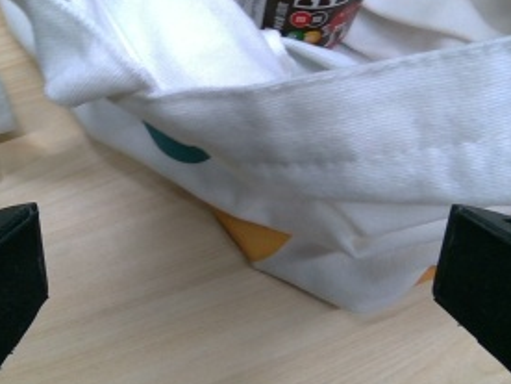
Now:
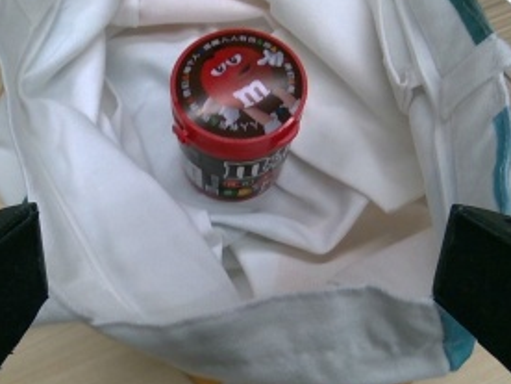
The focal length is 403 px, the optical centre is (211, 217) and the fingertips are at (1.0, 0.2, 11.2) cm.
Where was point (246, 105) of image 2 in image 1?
out of view
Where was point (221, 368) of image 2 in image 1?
[315, 169]
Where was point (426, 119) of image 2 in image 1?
out of view
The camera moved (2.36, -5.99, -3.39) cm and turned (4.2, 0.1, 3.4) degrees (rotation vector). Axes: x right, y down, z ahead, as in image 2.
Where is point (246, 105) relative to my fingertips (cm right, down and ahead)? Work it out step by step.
In image 1: out of view, so can't triangulate
Depth by eye ~ 18.1 cm
Right of the camera = (x - centre x) * depth / focal length = (246 - 211) * 18.1 / 403 = 1.6 cm
Down from the camera = (y - centre y) * depth / focal length = (105 - 217) * 18.1 / 403 = -5.0 cm
Offset = (right, down, depth) - fingertips = (1.6, -5.0, 18.1) - (1.0, 0.2, 11.2) = (0.6, -5.2, 6.9) cm
Would closing now pinch that exact spot? no
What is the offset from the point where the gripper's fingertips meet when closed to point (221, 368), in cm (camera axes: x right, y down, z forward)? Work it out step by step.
In image 1: (315, 169)
Lens distortion: small
Corrected for the turn = (315, 169) rotated by (-4.2, -0.1, -3.4) degrees = (311, 193)
Shift in y = 193 - 368 = -175 px
Pixels from centre = 193 - 217 = -24 px
Depth = (focal length * move down - pixels from centre * move ahead) / shift = (403 * (-5.99) - (-24) * (-3.39)) / (-175) = (-2413.97 - 81.36) / (-175) = -2495.33 / (-175) = 14.3 cm
Right of the camera = (x - centre x) * depth / focal length = (221 - 211) * 14.3 / 403 = 0.4 cm
Down from the camera = (y - centre y) * depth / focal length = (368 - 217) * 14.3 / 403 = 5.4 cm
Offset = (right, down, depth) - fingertips = (0.4, 5.4, 14.3) - (1.0, 0.2, 11.2) = (-0.6, 5.2, 3.1) cm
Would closing now pinch that exact spot? no
